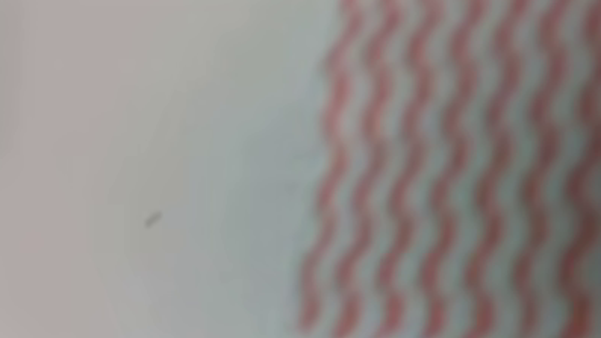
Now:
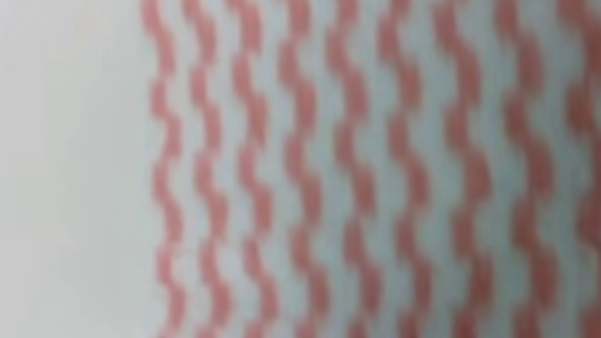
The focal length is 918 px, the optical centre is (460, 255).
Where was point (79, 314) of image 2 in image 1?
[258, 33]
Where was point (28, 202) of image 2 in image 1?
out of view
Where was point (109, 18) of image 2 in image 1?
out of view
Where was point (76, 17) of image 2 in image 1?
out of view
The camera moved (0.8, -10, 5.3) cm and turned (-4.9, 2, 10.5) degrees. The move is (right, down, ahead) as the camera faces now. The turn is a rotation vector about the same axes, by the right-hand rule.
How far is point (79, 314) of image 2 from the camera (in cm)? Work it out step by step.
Match in image 1: (258, 33)
Lens distortion: small
Corrected for the turn = (258, 33) rotated by (4.9, -2, -10.5) degrees = (173, -9)
Disparity in y = -9 - 314 = -323 px
Pixels from centre = -9 - 255 = -264 px
Depth = (focal length * move down - pixels from centre * move ahead) / disparity = (918 * (-10) - (-264) * 5.3) / (-323) = (-9180 - (-1399.2)) / (-323) = -7780.8 / (-323) = 24.1 cm
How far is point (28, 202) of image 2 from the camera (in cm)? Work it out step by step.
Match in image 1: out of view, so can't triangulate
Depth by eye ~ 25.5 cm
